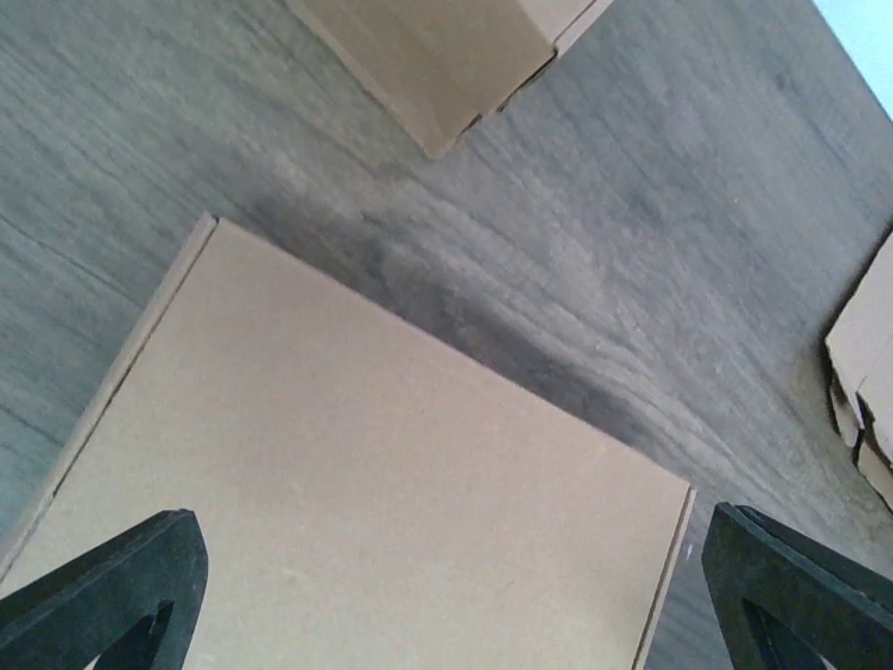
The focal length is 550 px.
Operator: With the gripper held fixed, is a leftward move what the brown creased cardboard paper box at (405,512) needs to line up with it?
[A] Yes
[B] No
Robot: [B]
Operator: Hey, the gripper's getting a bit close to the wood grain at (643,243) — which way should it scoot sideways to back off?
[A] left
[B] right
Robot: [A]
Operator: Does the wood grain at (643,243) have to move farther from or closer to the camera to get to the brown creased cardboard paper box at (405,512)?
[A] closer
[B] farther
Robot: [A]
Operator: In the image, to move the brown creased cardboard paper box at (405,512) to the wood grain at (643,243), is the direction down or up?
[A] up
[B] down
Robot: [A]
